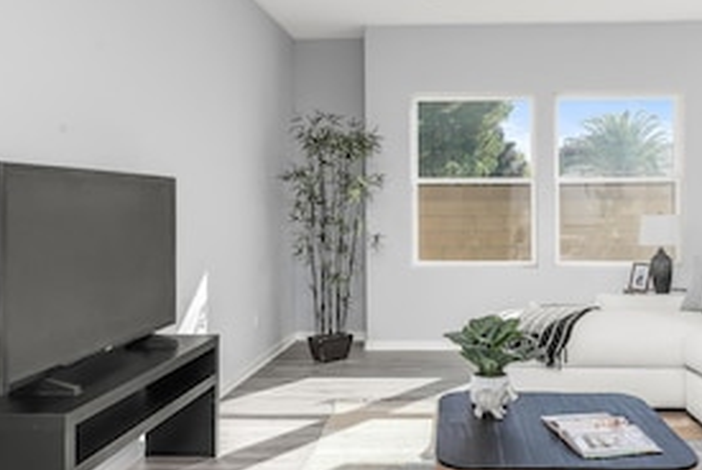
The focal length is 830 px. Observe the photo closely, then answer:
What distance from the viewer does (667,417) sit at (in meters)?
4.49

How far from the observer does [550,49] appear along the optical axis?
6680 millimetres

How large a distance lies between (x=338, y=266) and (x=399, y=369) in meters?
1.30

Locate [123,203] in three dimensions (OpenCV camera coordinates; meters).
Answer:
(-0.92, -0.14, 3.51)

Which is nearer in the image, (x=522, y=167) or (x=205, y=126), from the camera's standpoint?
(x=205, y=126)

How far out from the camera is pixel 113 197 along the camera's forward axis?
11.2 ft

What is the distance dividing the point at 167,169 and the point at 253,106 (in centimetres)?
185

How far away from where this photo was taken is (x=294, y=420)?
472 cm

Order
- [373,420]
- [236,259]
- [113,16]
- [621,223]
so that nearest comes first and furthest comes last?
[113,16] < [373,420] < [236,259] < [621,223]

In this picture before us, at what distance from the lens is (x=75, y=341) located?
310 cm

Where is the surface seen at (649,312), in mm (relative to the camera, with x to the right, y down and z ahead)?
(1882, 489, 5031)

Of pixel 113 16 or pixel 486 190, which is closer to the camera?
pixel 113 16

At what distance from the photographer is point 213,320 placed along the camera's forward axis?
524 centimetres

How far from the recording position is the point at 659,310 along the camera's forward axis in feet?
17.0

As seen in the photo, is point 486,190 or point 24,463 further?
point 486,190

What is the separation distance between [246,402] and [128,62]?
2227mm

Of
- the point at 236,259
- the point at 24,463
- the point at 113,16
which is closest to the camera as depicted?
the point at 24,463

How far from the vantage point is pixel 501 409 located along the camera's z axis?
3.35 m

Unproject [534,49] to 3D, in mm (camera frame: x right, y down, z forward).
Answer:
(1539, -1542, 6698)

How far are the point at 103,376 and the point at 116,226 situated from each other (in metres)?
0.60

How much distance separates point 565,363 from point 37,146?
2986 millimetres

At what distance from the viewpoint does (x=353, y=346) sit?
7.18 m

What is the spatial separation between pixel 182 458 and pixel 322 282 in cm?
311
